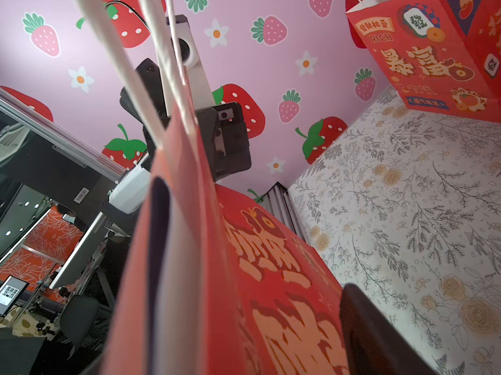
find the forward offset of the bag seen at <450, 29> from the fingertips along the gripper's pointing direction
Around 33 cm to go.
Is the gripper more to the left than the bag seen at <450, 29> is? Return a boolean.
true
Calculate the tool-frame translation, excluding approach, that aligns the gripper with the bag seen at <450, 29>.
Shift 27 cm right and 8 cm up.
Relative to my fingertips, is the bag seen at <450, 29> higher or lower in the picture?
The bag seen at <450, 29> is higher in the picture.
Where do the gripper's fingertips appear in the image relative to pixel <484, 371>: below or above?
The gripper's fingertips appear above pixel <484, 371> in the image.
